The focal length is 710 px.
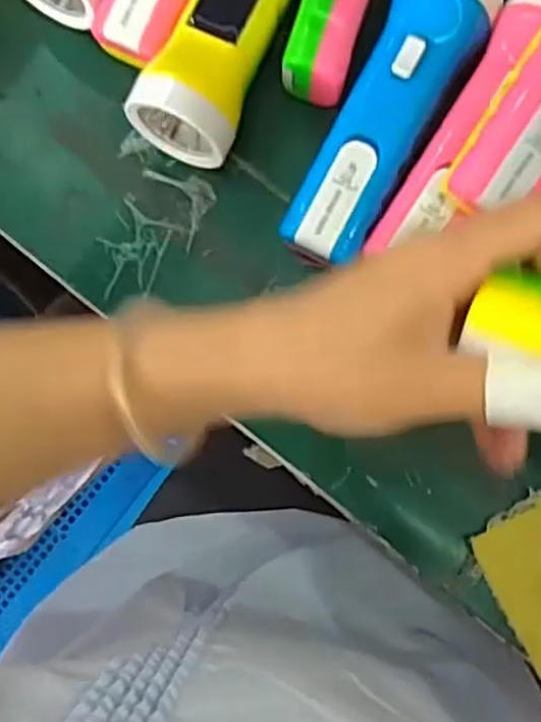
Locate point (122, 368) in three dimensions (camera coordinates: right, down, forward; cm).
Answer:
(-5.1, 0.3, 25.7)

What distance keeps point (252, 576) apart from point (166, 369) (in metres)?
0.20

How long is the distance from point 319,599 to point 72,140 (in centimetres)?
29.7

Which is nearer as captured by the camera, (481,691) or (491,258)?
(491,258)

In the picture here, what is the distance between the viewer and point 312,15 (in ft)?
1.18

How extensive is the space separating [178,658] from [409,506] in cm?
16.0

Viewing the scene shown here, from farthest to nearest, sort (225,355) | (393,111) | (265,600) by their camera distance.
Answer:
(265,600)
(393,111)
(225,355)

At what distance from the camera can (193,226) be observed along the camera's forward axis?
1.298 feet

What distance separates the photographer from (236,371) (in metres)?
0.24

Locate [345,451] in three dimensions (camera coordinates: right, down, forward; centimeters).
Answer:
(4.0, 4.8, 37.1)

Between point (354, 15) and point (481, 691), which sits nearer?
point (354, 15)

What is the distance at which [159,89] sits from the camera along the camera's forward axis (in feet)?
1.19

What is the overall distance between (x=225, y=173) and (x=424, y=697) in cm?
29.6

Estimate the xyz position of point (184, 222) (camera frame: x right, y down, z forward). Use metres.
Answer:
(-0.045, -0.074, 0.397)

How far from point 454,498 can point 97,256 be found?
0.761 feet

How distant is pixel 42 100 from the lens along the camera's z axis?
415 mm

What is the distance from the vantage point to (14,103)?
41.7 cm

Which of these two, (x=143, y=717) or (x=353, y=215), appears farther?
(x=353, y=215)

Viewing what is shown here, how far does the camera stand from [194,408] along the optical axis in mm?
249

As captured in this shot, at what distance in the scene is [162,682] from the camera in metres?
0.23

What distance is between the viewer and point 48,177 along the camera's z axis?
409mm

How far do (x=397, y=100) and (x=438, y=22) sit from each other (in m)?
0.04

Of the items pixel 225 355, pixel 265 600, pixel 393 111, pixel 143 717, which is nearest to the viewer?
pixel 143 717
